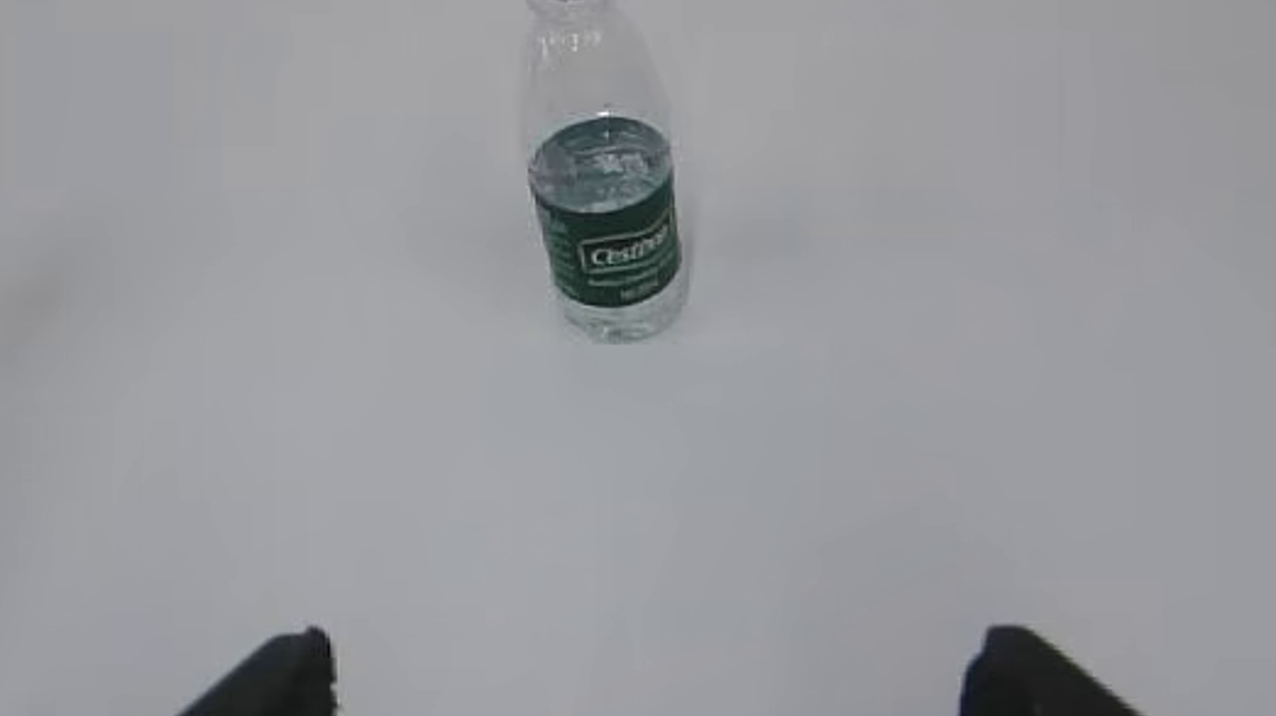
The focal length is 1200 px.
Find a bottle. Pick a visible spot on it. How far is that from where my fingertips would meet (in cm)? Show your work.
Where the fingertips would meet: at (636, 668), depth ≈ 12.1 cm
Bottle: at (600, 191), depth ≈ 46.1 cm
Forward = object depth - fingertip depth = 46.1 - 12.1 = 34.0 cm
Right of the fingertips ≈ -1.7 cm
Down from the fingertips ≈ -11.2 cm
Straight-line distance = √(forward² + right² + down²) = √(34.0² + (-1.7)² + (-11.2)²) = 35.8 cm
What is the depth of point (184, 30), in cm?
70.5
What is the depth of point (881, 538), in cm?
45.2
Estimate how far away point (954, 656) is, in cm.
41.9
